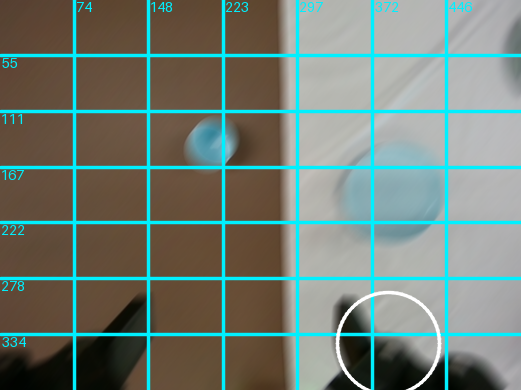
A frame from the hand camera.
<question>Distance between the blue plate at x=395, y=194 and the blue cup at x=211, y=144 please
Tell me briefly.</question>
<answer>Around 35.6 cm.</answer>
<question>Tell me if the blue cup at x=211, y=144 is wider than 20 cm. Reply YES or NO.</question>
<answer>NO</answer>
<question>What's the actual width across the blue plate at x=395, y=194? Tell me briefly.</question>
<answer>My estimate is 18.4 cm.</answer>
